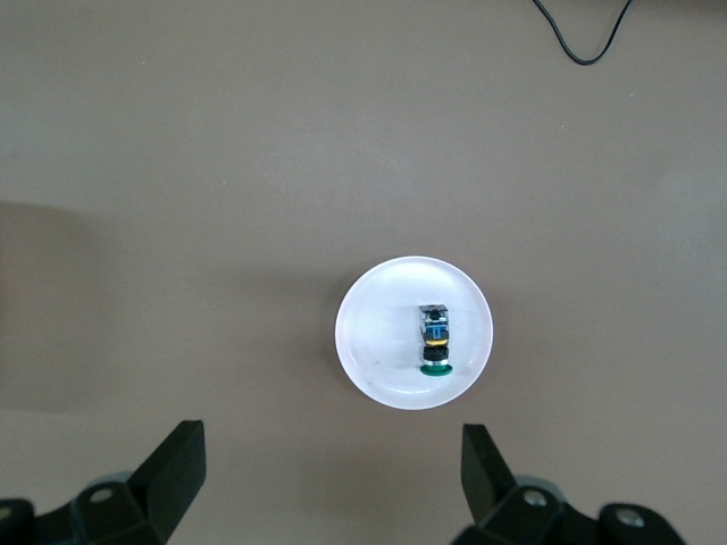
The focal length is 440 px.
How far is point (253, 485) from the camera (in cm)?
56.1
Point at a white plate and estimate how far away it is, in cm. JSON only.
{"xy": [379, 345], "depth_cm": 53.1}
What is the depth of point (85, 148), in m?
0.51
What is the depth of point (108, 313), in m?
0.53
